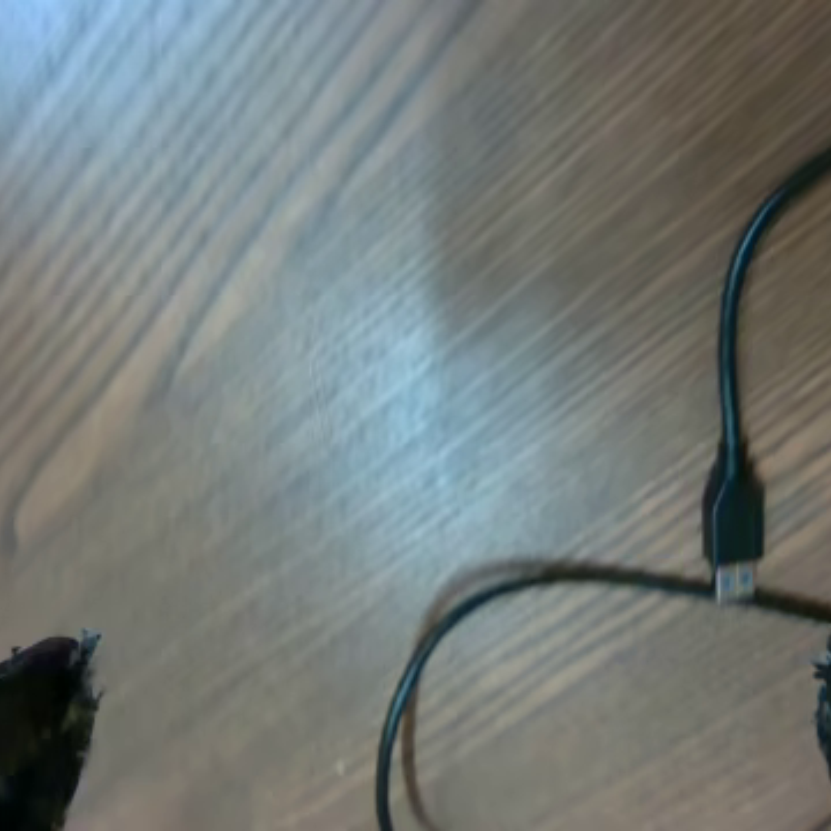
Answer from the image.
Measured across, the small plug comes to 1.7 centimetres.
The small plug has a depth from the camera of 22.0 centimetres.
